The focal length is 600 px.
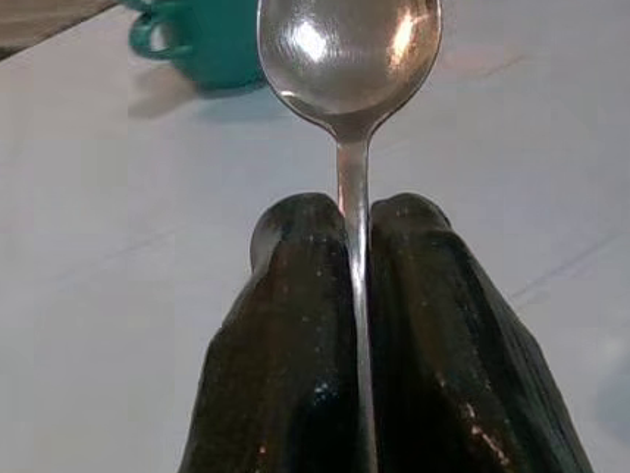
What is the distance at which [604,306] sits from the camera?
7.12 inches

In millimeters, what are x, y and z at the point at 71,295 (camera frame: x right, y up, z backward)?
(-87, -21, -212)

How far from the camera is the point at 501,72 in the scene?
1.089 ft

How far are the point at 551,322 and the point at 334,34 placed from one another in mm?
113

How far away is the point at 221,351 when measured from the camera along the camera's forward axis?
6.6 centimetres

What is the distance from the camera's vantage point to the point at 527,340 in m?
0.068

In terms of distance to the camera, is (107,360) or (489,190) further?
(489,190)

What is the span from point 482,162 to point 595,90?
97mm

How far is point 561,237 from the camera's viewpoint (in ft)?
0.687

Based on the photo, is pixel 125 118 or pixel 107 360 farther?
pixel 125 118

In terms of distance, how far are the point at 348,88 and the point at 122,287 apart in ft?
0.432

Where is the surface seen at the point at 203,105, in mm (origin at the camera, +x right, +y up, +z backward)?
(-65, 76, -339)

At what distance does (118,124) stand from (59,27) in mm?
262

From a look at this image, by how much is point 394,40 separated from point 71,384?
136 millimetres

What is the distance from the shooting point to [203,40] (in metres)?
0.323

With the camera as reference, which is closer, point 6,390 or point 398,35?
point 398,35

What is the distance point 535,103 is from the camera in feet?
0.972

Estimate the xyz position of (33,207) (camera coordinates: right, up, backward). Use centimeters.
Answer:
(-12.7, 1.3, -26.6)

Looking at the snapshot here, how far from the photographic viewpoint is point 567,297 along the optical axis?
186 millimetres

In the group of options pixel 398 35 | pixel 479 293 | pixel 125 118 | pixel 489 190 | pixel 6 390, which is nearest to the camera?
pixel 479 293

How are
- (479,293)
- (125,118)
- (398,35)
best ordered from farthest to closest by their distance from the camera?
1. (125,118)
2. (398,35)
3. (479,293)

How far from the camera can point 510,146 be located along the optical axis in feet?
0.865

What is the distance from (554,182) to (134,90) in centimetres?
26.2
